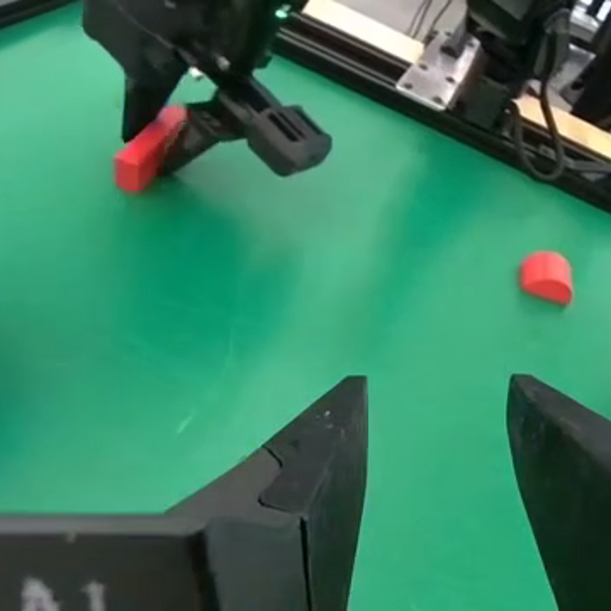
In reality, the red half-round block @ (545,265) is 1.4 inches wide.
The red half-round block @ (545,265) appears at a camera distance of 15.9 inches.
